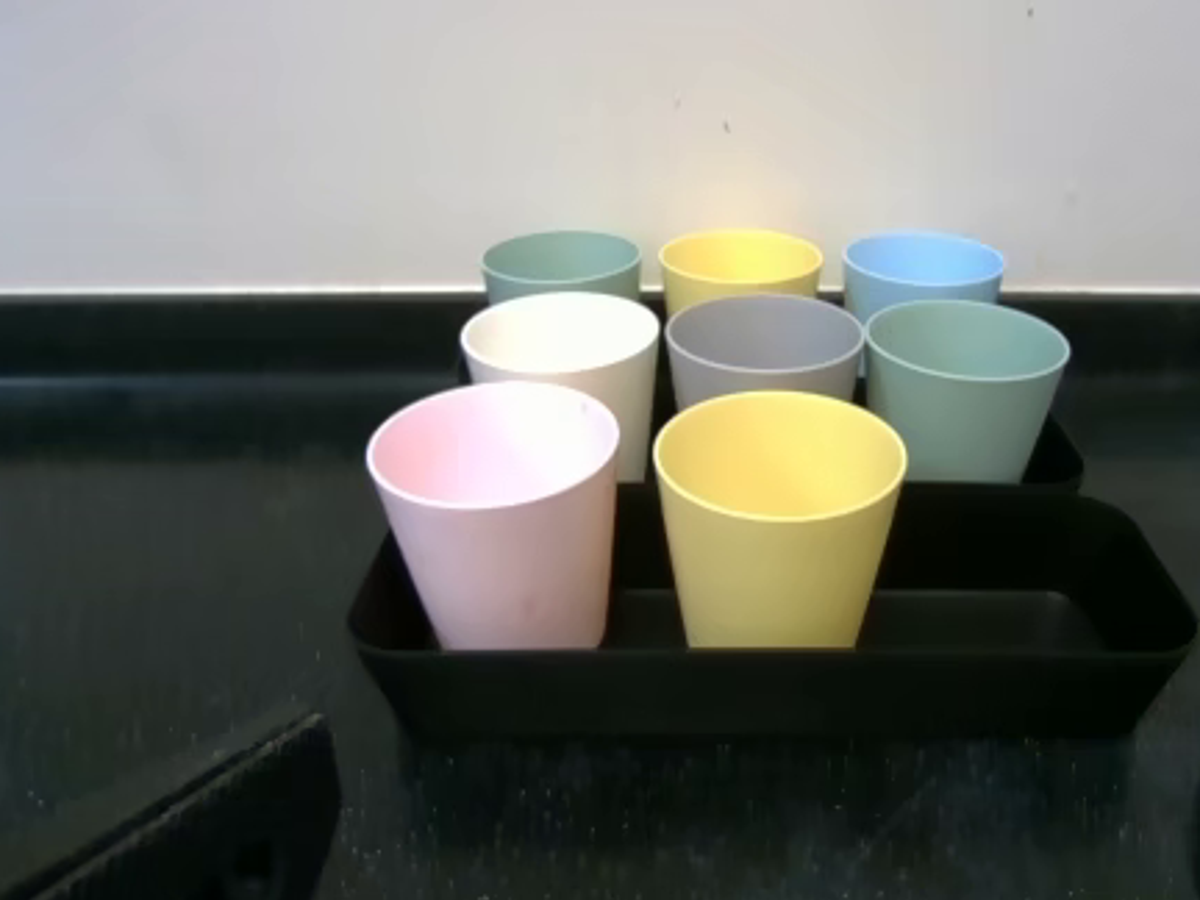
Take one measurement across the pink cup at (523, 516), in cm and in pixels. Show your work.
Actual size: about 6.4 cm
Edge pixels: (387, 516), (612, 516)
Size in pixels = 612 - 387 = 225 px
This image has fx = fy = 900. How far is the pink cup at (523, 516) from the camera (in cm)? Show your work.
Distance = focal length * actual size / size in pixels = 900 * 6.4 / 225 = 25.6 cm
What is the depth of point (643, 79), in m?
0.43
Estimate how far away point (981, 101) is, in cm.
43.9
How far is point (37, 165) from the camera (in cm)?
45.8
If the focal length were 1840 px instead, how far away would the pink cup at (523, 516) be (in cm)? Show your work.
Distance = focal length * actual size / size in pixels = 1840 * 6.4 / 225 = 52.3 cm
